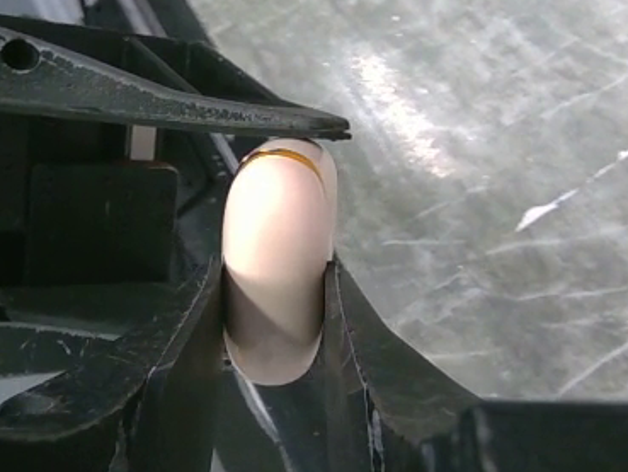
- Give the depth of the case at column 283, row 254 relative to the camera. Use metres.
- Roughly 0.137 m from the viewpoint.
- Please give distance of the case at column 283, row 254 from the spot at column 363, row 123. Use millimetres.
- My estimate is 298 mm.
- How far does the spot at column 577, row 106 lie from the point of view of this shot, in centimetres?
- The camera is 35.6 cm from the spot at column 577, row 106.
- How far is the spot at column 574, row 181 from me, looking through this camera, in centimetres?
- The spot at column 574, row 181 sits about 35.7 cm away.
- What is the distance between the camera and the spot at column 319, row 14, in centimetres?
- The depth is 44.0 cm.
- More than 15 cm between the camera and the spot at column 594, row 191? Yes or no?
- yes
